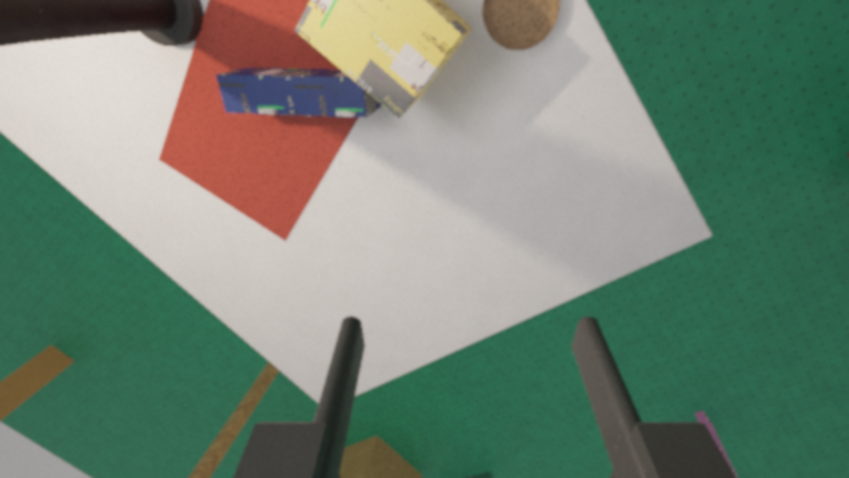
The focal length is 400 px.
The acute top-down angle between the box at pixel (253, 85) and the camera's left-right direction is 2 degrees.
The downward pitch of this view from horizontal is 58 degrees.
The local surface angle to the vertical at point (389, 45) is 90 degrees.
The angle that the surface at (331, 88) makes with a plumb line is 90 degrees.
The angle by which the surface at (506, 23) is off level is 1 degree.
